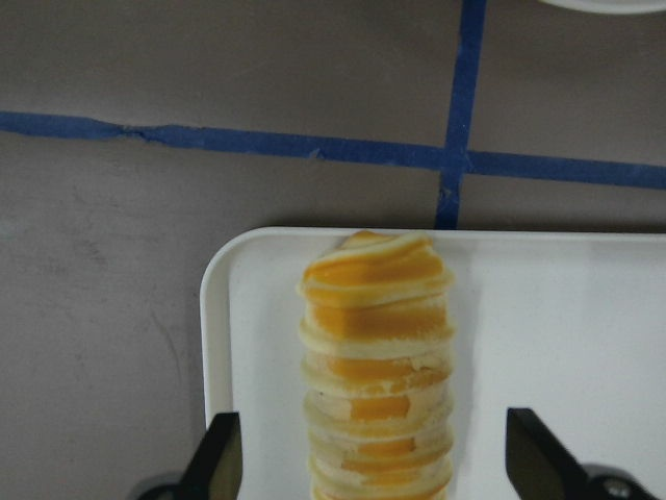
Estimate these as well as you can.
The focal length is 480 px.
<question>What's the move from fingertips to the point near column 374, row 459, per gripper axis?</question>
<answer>4mm right, 33mm down and 36mm forward.</answer>
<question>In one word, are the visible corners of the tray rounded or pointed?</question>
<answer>Rounded</answer>
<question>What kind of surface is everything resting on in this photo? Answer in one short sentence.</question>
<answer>Everything rests on a plain, dull grey-brown surface marked with strips of tape.</answer>
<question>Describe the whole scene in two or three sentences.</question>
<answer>A ridged, golden-yellow and cream item that looks like a pastry lies on a white tray with a raised rim. Blue tape lines cross on the grey-brown surface beyond the tray, and the edge of another white item shows at the top right. Two dark gripper fingers reach in from the bottom of the view.</answer>
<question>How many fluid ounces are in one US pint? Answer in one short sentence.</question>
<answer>One US pint contains 16 US fluid ounces.</answer>
